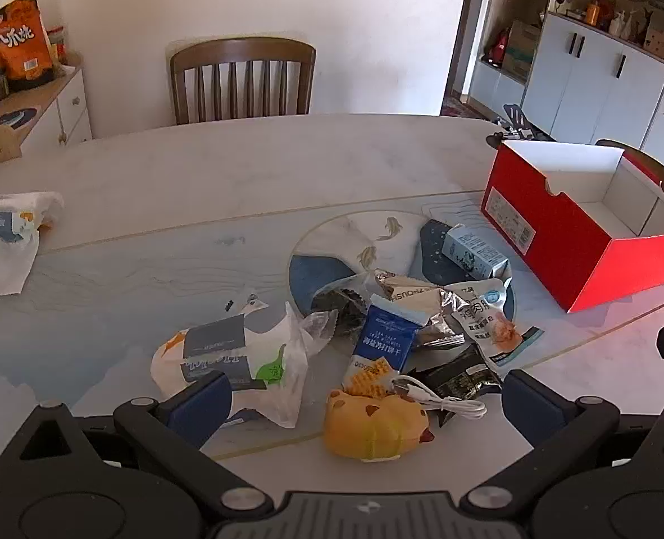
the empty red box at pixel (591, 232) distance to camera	36.4 cm
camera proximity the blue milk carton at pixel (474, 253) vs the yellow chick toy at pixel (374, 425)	the yellow chick toy
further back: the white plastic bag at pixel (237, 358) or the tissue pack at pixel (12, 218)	the tissue pack
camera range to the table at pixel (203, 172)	55.7 cm
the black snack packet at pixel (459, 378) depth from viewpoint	30.8 cm
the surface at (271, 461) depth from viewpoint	27.6 cm
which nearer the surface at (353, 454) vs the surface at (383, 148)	the surface at (353, 454)
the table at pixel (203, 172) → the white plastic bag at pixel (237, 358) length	37.6 cm
